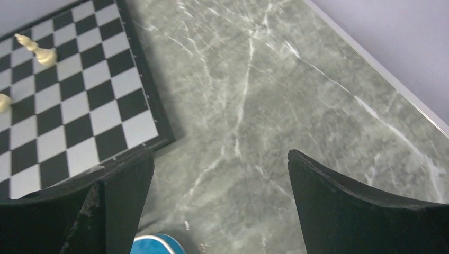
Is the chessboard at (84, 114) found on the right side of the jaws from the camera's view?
nope
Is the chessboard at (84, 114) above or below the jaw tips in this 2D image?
above
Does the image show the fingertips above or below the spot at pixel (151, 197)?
above
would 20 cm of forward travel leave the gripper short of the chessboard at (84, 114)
nope
